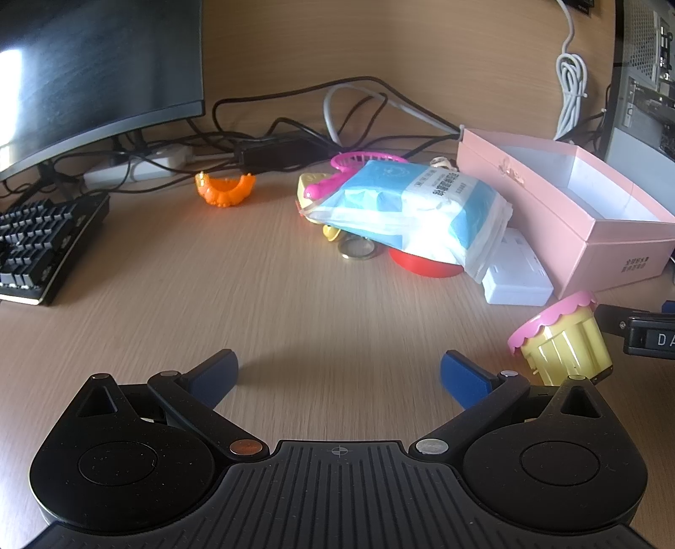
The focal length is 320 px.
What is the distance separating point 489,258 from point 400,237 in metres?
0.056

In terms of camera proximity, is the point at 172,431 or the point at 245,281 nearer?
the point at 172,431

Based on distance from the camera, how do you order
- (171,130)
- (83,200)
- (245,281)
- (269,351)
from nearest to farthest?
(269,351)
(245,281)
(83,200)
(171,130)

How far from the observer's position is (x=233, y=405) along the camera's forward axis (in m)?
0.148

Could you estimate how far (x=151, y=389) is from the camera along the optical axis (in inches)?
3.14

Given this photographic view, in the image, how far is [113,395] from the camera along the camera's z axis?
69 millimetres

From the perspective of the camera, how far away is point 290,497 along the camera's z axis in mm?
46

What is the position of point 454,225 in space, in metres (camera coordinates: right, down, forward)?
(0.064, -0.030, 0.166)

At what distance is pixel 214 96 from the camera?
14.86 inches

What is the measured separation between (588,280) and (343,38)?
392 mm

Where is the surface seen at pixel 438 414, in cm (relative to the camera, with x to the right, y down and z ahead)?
(5.0, 6.8, 14.4)

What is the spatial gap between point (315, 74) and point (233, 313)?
34.2cm

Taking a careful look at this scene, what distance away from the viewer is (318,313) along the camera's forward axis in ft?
0.645

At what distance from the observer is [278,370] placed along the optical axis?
16.5cm

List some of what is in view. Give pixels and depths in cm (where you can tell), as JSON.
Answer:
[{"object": "white adapter block", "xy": [517, 279], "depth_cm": 18.8}, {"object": "blue-white wipes pack", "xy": [414, 207], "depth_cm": 17.7}, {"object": "orange toy", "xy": [224, 190], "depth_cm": 29.1}, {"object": "monitor", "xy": [85, 72]}, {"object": "power strip", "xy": [139, 167], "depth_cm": 37.3}, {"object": "coin-like ring", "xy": [359, 249]}]

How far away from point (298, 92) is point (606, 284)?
1.320 feet

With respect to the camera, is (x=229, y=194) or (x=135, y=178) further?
(x=135, y=178)

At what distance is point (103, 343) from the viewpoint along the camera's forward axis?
171 mm
